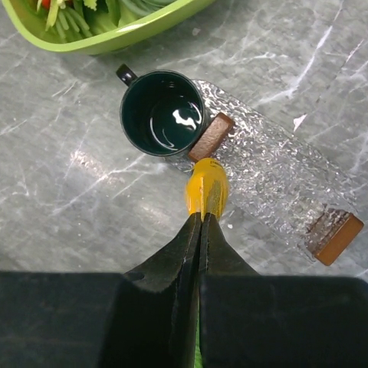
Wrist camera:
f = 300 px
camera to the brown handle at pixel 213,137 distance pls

about 31.1 cm

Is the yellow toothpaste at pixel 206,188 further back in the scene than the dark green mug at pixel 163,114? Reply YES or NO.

NO

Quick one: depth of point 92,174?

about 42.5 cm

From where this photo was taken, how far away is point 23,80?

about 43.4 cm

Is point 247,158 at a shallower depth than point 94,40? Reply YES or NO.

NO

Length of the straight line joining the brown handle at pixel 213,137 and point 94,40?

about 16.5 cm

